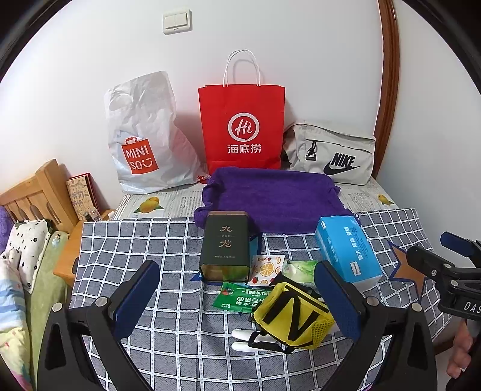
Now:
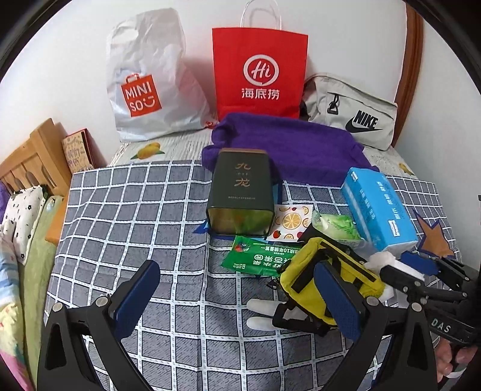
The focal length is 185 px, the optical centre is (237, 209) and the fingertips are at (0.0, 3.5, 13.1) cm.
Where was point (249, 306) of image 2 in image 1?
[234, 334]
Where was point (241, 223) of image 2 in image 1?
[227, 272]
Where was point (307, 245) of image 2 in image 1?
[274, 289]
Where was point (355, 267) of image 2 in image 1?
[313, 303]
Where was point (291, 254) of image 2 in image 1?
[265, 296]
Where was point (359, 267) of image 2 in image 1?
[316, 302]
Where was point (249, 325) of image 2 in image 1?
[234, 348]
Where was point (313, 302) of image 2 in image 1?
[280, 329]
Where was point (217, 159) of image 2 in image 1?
[206, 221]
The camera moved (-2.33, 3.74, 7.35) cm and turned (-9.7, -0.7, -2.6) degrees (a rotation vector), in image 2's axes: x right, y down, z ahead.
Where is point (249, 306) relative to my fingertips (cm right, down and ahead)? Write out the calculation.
Same point in image 1: (234, 334)
Lens distortion: too large to triangulate
Depth by eye ≈ 18.3 cm
Right of the camera ≈ 1.4 cm
Down from the camera ≈ 10.7 cm
Offset = (right, down, depth) - fingertips = (1.4, 10.7, 18.3) - (0.0, 3.5, 13.1) = (1.4, 7.2, 5.2) cm
Between the fingers? no
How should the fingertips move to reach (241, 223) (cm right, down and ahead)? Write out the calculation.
Same point in image 1: (227, 272)
Lens distortion: too large to triangulate
Depth by eye ≈ 22.8 cm
Right of the camera = (x - centre x) × depth / focal length = (241 - 237) × 22.8 / 185 = 0.5 cm
Down from the camera = (y - centre y) × depth / focal length = (223 - 209) × 22.8 / 185 = 1.7 cm
Offset = (right, down, depth) - fingertips = (0.5, 1.7, 22.8) - (0.0, 3.5, 13.1) = (0.5, -1.8, 9.7) cm
Between the fingers? no
